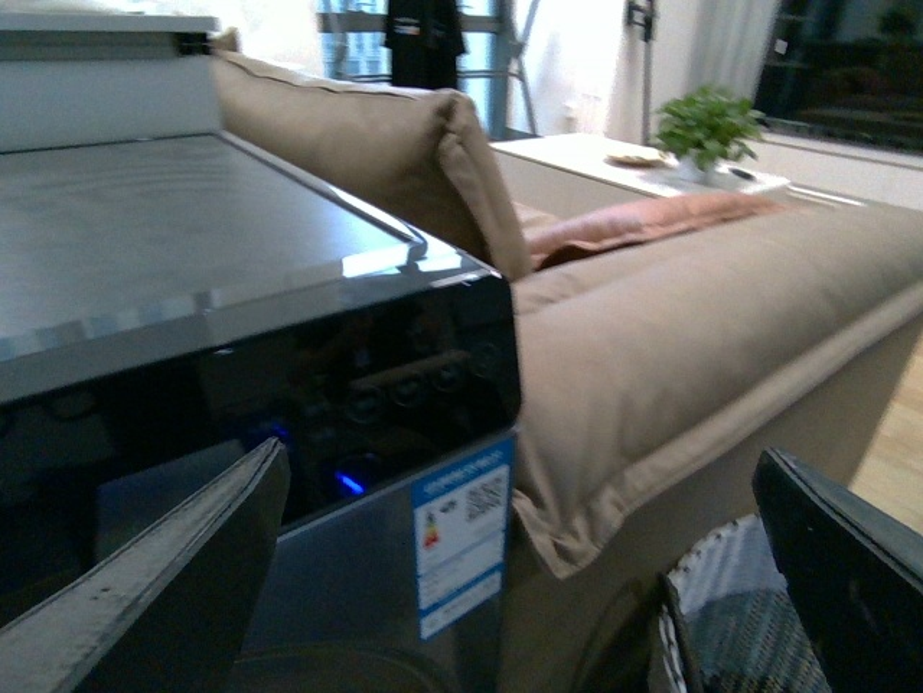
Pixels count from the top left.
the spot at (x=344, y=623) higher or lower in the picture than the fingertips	lower
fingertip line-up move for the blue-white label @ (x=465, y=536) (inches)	0.3 to the left / 8.0 down
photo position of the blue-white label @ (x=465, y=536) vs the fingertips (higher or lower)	lower
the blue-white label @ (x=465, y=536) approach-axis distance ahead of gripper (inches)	6.7
